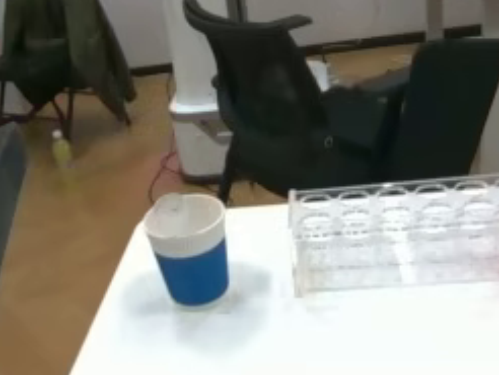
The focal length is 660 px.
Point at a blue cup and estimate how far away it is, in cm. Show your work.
Position in the image: (185, 217)
Edges: (183, 196), (190, 307)
Apparent size = sqrt((190 - 183)**2 + (307 - 196)**2) = 111 px
Physical size ~ 10.6 cm
Depth = focal length * physical size / apparent size = 660 * 10.6 / 111 = 63.0 cm
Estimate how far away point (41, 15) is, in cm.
283.7
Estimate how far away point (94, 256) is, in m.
2.07
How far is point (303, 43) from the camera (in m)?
3.53
